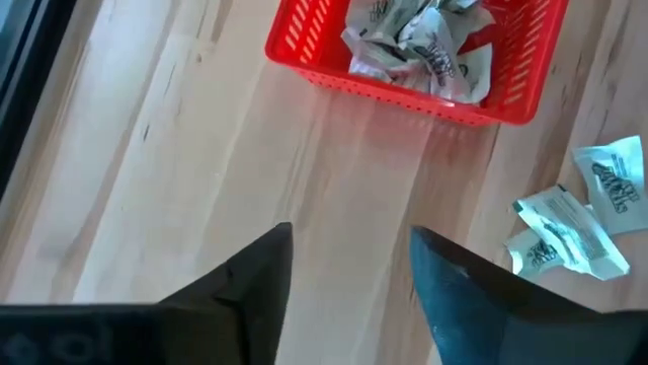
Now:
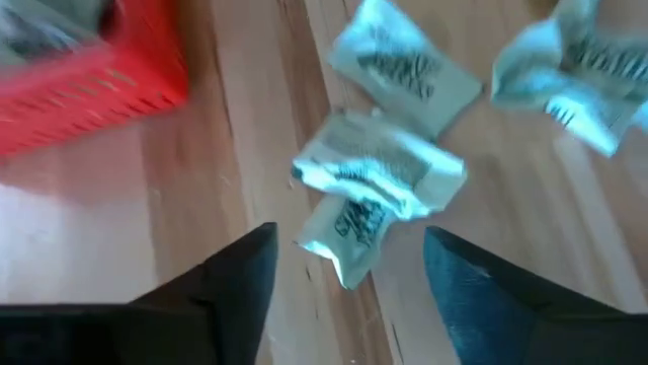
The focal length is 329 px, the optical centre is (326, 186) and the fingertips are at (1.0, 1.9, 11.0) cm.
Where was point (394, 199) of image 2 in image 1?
[572, 257]
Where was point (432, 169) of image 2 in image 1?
[607, 257]
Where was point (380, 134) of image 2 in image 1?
[586, 221]
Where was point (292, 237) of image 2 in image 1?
[502, 241]
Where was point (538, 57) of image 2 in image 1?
out of view
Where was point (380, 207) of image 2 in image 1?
[555, 253]
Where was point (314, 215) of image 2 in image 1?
[518, 236]
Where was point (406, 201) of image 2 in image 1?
[579, 262]
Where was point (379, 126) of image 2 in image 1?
[587, 215]
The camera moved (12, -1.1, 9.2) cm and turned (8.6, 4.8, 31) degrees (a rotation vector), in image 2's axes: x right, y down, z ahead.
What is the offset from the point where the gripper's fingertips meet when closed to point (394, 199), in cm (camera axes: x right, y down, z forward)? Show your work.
In image 1: (572, 257)
Lens distortion: small
Without the rotation = (572, 257) rotated by (-8.6, -4.8, -31) degrees = (549, 176)
Disparity in x = 549 − 394 = 155 px
Pixels from centre = 549 − 326 = 223 px
Depth = (focal length × move right − pixels from centre × move ahead) / disparity = (329 × 12 − 223 × 9.2) / 155 = (3948 − 2051.6) / 155 = 1896.4 / 155 = 12.2 cm
Right of the camera = (x − centre x) × depth / focal length = (394 − 326) × 12.2 / 329 = 2.5 cm
Down from the camera = (y − centre y) × depth / focal length = (199 − 186) × 12.2 / 329 = 0.5 cm
Offset = (right, down, depth) − fingertips = (2.5, 0.5, 12.2) − (1.0, 1.9, 11.0) = (1.5, -1.4, 1.2) cm
Between the fingers? no
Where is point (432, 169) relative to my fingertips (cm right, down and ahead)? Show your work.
In image 1: (607, 257)
Lens distortion: small
Without the rotation = (607, 257) rotated by (-8.6, -4.8, -31) degrees = (575, 159)
Disparity in x = 575 − 432 = 143 px
Pixels from centre = 575 − 326 = 249 px
Depth = (focal length × move right − pixels from centre × move ahead) / disparity = (329 × 12 − 249 × 9.2) / 143 = (3948 − 2290.8) / 143 = 1657.2 / 143 = 11.6 cm
Right of the camera = (x − centre x) × depth / focal length = (432 − 326) × 11.6 / 329 = 3.7 cm
Down from the camera = (y − centre y) × depth / focal length = (169 − 186) × 11.6 / 329 = -0.6 cm
Offset = (right, down, depth) − fingertips = (3.7, -0.6, 11.6) − (1.0, 1.9, 11.0) = (2.7, -2.5, 0.6) cm
Between the fingers? no
